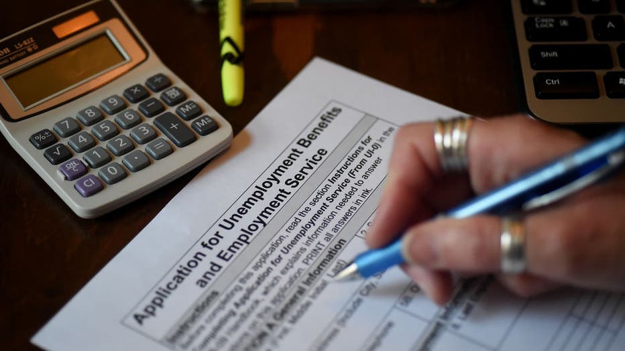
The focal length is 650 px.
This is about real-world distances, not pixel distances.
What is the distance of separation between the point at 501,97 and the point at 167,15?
0.97ft

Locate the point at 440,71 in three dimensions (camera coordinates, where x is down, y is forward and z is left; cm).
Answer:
(-9, 53, -10)

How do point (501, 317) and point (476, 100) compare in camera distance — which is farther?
point (476, 100)

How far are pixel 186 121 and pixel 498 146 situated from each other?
0.76 feet

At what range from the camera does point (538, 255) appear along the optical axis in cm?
32

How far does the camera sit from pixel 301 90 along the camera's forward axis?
522 millimetres

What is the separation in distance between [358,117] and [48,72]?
24cm

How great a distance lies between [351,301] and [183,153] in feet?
0.53

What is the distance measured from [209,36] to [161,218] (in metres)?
0.19

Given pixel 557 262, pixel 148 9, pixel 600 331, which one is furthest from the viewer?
pixel 148 9

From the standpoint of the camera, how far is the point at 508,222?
319 mm

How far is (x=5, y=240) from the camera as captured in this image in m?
0.44

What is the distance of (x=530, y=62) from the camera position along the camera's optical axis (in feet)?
1.60

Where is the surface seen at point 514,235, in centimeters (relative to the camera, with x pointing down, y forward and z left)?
(3, 32, -10)

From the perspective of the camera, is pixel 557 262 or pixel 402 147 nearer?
pixel 557 262

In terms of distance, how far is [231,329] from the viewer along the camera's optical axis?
0.39m

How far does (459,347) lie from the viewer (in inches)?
14.8

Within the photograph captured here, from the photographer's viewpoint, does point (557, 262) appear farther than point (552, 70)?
No

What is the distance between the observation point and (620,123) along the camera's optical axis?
0.46 meters

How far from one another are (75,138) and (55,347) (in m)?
0.15

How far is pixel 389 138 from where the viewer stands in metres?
0.49

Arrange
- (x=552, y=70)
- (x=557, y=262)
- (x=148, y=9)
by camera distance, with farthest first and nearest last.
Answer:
(x=148, y=9) → (x=552, y=70) → (x=557, y=262)

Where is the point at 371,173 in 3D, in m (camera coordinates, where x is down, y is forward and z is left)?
(0.00, 0.47, -0.04)
